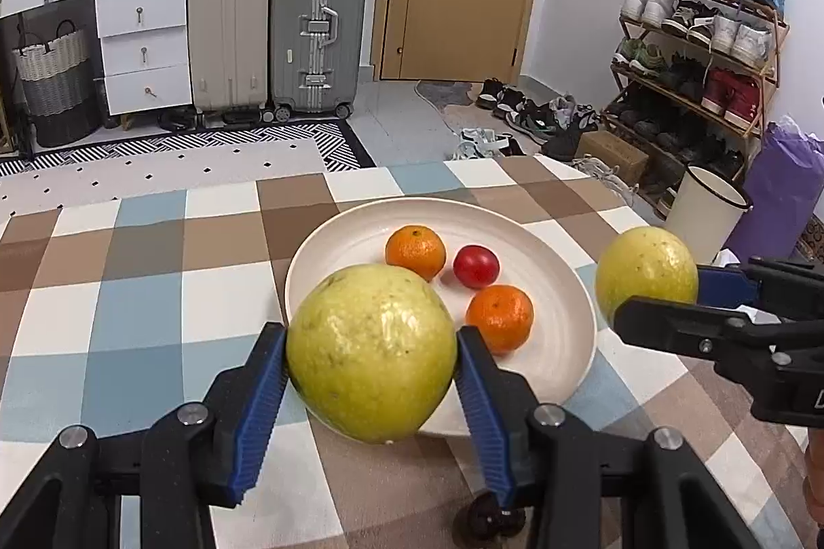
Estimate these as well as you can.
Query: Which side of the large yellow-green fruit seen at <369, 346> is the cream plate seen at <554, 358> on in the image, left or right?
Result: right
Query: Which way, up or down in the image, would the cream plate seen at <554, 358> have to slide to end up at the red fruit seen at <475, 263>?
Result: up
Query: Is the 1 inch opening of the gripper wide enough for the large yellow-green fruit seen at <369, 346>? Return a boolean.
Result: false
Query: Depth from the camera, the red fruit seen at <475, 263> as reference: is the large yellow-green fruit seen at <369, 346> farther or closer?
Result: closer
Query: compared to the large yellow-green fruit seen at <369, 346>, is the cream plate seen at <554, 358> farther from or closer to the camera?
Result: farther
